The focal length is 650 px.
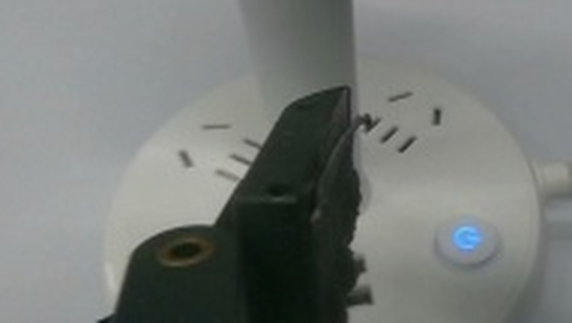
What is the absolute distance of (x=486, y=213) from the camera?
6.66 inches

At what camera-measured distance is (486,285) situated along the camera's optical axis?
15.6 cm

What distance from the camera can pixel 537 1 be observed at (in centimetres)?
27.3

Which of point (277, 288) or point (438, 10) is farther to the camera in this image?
point (438, 10)

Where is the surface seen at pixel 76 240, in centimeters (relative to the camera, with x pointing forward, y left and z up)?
(21.9, 6.2, -2.4)

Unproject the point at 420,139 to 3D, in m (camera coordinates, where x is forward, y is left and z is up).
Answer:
(0.190, -0.040, 0.007)

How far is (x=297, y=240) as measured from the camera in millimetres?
73

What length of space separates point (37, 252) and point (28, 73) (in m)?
0.09

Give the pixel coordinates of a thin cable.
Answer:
[561,180]

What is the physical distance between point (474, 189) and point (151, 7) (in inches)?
7.07

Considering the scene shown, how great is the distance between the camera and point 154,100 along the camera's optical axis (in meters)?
0.26

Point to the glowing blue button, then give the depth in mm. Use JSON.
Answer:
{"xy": [468, 240], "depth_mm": 163}

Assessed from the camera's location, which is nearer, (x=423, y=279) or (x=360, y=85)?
(x=423, y=279)

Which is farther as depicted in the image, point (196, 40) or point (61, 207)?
point (196, 40)

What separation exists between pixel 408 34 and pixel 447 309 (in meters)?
0.14

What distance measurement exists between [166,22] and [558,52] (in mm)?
166

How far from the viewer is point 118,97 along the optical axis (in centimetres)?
26.0

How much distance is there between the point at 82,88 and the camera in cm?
26.6

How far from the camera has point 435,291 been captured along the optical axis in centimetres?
15.7
